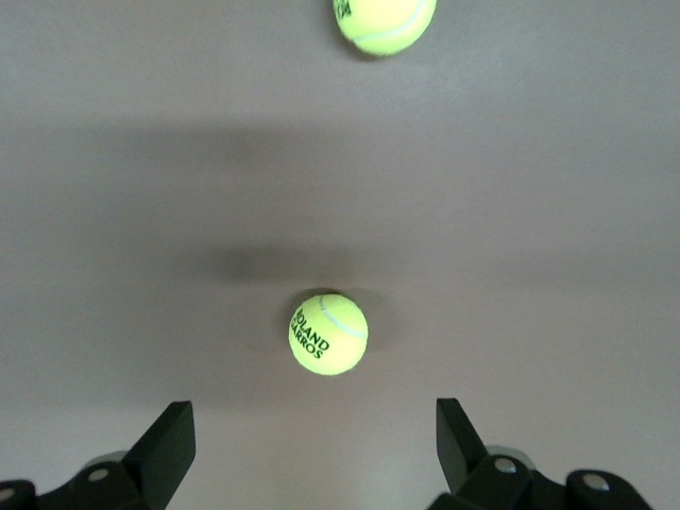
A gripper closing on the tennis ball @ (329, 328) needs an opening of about 6.3 centimetres.
